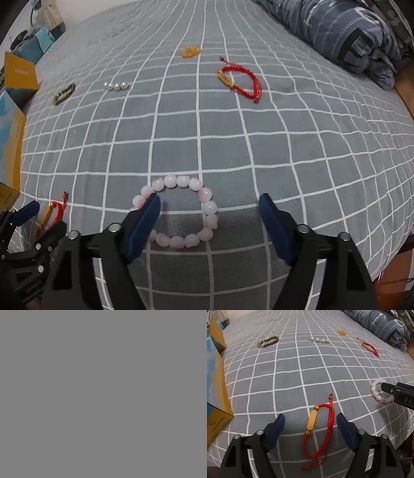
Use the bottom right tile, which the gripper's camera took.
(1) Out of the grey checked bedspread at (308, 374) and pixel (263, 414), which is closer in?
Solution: pixel (263, 414)
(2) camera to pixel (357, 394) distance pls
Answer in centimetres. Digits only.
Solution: 14.1
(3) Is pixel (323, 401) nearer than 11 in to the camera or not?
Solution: yes
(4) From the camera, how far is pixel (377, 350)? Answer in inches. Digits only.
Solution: 9.3
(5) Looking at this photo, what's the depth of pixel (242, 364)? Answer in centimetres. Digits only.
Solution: 15.9
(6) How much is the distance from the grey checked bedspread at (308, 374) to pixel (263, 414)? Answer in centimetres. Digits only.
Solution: 10.1
